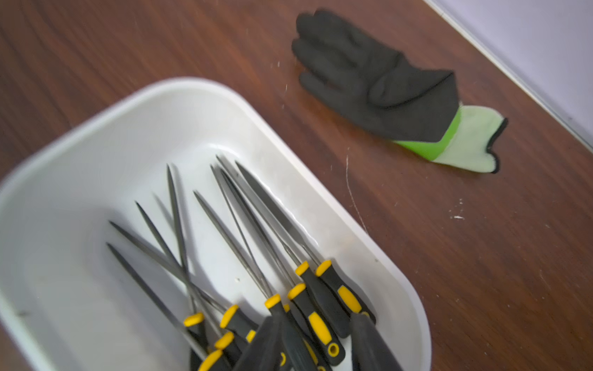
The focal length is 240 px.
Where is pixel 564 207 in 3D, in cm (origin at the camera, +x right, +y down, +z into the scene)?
(30.1, 2.3, 25.5)

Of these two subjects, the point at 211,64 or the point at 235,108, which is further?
the point at 211,64

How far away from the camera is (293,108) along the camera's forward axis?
0.823 ft

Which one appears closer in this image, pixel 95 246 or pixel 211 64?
pixel 95 246

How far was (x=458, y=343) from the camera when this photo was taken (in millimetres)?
197

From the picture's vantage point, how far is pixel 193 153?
214 mm

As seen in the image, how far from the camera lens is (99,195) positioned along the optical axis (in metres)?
0.181

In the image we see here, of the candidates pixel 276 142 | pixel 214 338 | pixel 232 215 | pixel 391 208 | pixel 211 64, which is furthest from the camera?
pixel 211 64

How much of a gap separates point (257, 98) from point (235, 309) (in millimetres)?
186

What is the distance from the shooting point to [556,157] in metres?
0.276

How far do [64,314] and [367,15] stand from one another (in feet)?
1.295

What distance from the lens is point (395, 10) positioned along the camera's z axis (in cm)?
32.1

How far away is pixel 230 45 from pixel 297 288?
245mm

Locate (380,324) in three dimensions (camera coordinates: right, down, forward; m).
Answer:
(0.060, 0.092, 0.164)

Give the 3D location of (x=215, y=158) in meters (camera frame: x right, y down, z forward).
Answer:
(-0.072, -0.022, 0.218)

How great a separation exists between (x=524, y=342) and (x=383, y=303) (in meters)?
0.168

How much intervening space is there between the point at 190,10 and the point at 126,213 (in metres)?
0.220

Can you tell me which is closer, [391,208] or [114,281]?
[114,281]

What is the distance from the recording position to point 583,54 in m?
0.253

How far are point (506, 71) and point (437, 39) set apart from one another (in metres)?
0.099

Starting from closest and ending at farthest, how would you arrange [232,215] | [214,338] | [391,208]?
1. [214,338]
2. [232,215]
3. [391,208]

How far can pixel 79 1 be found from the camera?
0.860ft

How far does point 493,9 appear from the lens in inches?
11.34
